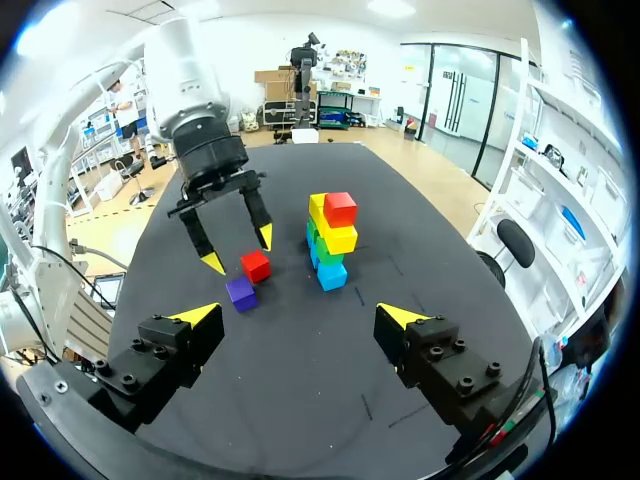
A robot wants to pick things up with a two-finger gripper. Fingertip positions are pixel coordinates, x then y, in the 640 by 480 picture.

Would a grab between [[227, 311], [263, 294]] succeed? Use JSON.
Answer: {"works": true}

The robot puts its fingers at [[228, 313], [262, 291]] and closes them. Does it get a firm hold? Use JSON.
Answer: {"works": true}

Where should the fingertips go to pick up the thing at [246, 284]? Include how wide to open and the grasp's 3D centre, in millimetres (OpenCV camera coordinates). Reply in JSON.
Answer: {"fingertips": [[225, 305], [260, 290]], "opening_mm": 52, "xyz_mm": [-82, 85, 259]}

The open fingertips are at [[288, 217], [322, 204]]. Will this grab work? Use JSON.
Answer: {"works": false, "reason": "slips"}

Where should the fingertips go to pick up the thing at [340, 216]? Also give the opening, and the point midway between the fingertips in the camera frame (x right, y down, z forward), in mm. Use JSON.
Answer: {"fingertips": [[305, 217], [362, 214]], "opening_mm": 75, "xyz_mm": [36, -21, 262]}

